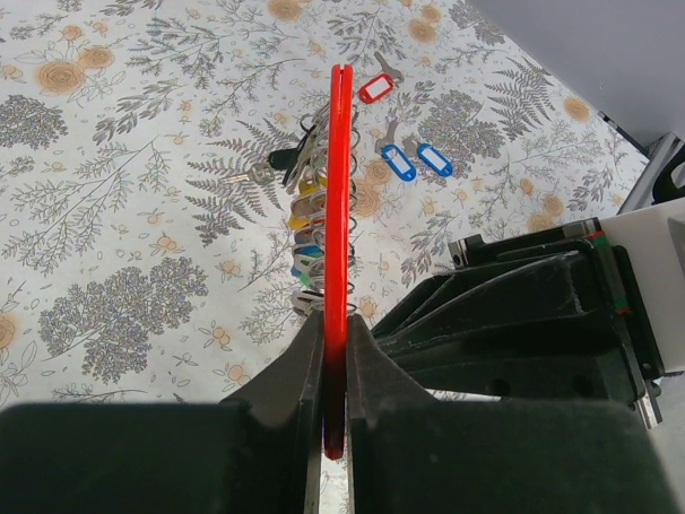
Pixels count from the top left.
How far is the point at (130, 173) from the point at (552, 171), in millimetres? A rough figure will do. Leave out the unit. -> 478
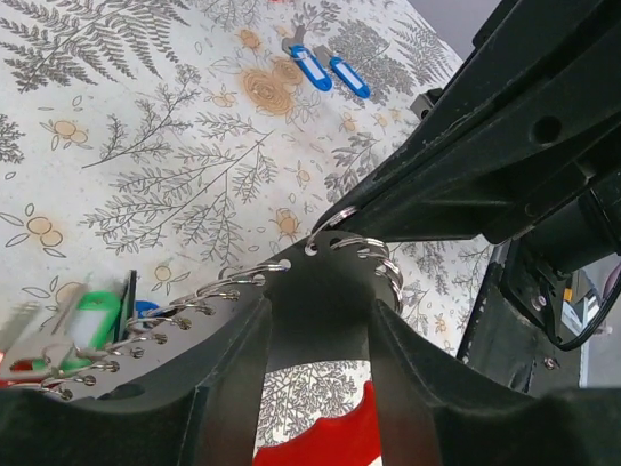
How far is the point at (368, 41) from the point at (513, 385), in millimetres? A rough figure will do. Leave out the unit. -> 368
